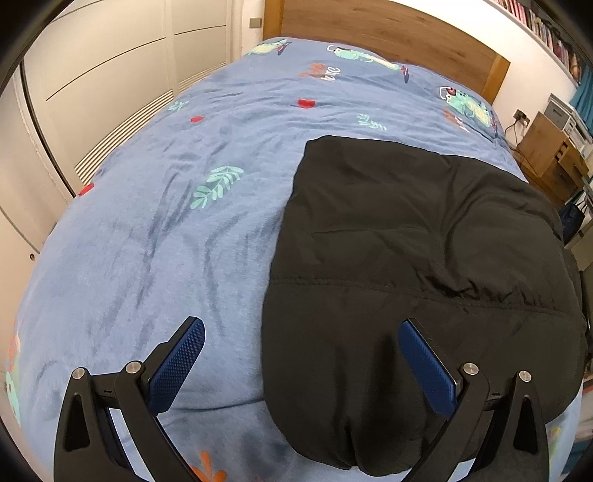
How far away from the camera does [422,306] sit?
0.127m

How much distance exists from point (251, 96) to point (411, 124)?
0.436 meters

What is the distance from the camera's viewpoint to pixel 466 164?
0.607 feet

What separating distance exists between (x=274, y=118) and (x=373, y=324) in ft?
1.471

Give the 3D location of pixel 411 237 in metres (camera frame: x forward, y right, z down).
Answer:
(0.145, 0.076, -0.010)

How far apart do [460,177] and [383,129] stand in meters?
0.354

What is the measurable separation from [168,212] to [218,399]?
9.08 inches

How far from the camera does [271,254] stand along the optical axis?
255 mm

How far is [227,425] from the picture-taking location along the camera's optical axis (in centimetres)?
15.7

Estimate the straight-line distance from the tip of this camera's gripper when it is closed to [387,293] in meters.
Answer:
0.055

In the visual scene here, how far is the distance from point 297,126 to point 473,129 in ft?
2.757

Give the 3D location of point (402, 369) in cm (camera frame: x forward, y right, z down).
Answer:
(10.4, 5.6, 6.4)

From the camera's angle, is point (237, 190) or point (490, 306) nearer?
point (490, 306)

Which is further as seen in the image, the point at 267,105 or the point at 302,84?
the point at 302,84

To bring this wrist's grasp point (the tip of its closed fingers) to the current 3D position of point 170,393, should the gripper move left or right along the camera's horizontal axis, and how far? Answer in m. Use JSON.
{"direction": "left", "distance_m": 0.050}

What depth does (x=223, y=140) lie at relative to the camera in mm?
361

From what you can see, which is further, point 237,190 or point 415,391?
point 237,190

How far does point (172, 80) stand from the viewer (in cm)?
75.1

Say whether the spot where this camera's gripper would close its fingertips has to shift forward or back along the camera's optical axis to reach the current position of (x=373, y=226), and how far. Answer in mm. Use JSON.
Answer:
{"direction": "forward", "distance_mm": 28}

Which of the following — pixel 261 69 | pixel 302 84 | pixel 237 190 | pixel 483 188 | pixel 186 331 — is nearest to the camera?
pixel 186 331

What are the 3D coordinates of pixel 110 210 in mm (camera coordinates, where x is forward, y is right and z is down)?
(230, -263, -57)

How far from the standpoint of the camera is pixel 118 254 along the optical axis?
0.696ft

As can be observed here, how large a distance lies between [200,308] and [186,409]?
0.353ft

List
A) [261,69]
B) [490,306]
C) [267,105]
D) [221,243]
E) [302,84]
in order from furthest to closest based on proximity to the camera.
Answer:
[261,69]
[302,84]
[267,105]
[221,243]
[490,306]

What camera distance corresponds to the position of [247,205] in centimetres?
28.9

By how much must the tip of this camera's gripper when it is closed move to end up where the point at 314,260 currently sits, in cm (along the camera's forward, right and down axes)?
(2.2, 0.9, -2.9)

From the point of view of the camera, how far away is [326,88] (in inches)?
22.00
